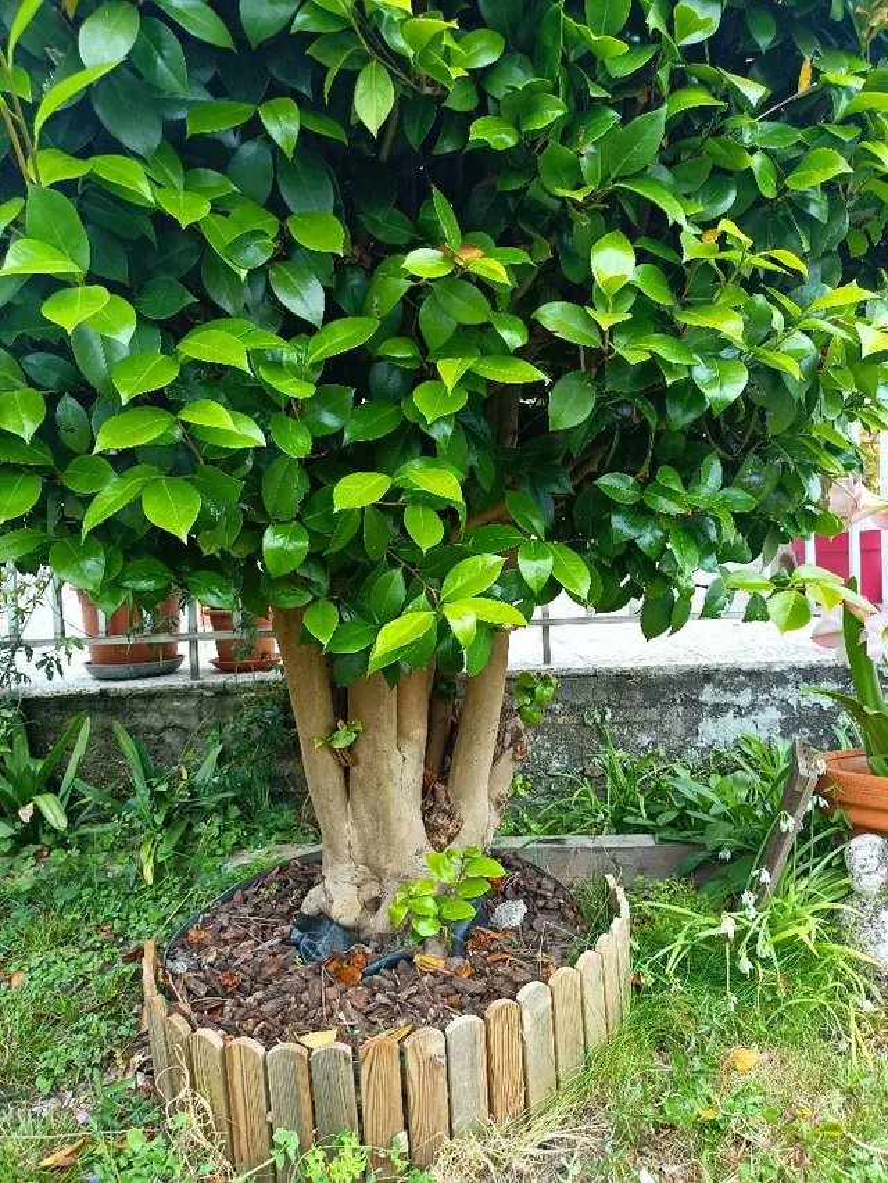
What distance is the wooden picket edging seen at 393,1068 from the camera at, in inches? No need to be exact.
58 inches.

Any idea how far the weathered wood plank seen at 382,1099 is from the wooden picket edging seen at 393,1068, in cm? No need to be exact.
5 centimeters.

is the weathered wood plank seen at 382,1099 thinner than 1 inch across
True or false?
False.

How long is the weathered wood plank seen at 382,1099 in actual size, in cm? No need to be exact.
20 centimeters.

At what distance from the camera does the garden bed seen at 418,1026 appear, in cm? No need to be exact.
160 centimeters.

